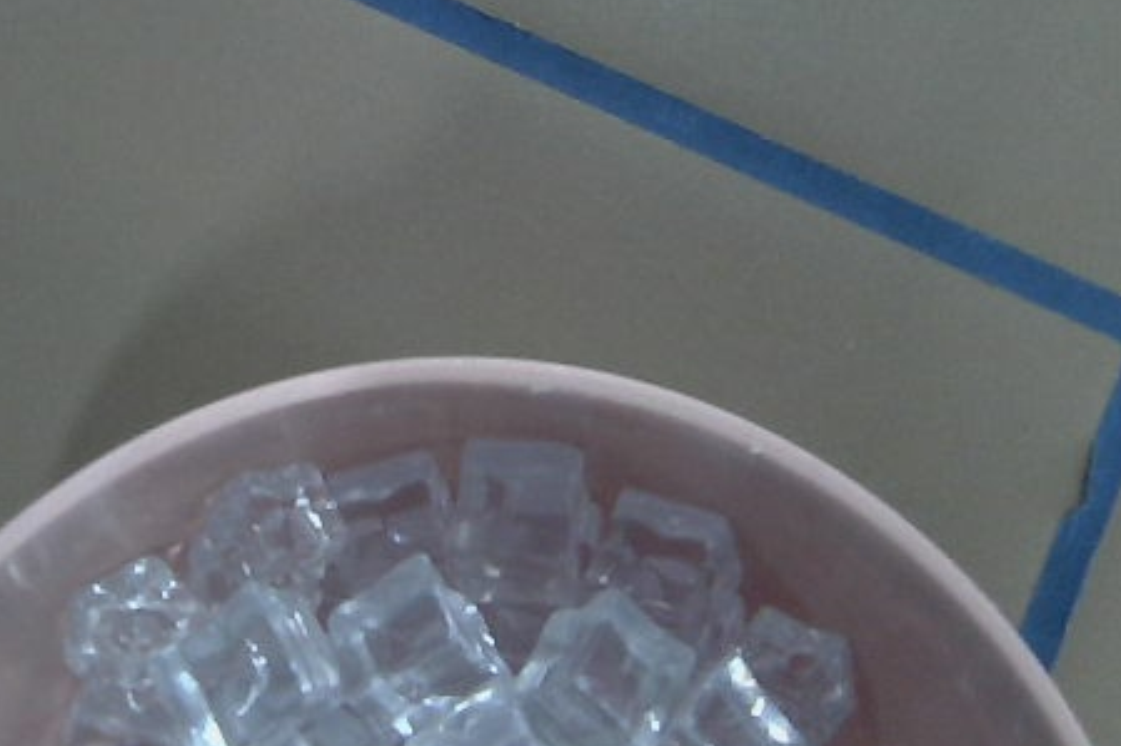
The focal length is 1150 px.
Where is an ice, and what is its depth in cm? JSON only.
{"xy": [273, 525], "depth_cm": 21.0}
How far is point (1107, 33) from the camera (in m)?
0.275
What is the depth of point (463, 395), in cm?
17.6
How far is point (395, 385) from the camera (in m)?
0.169
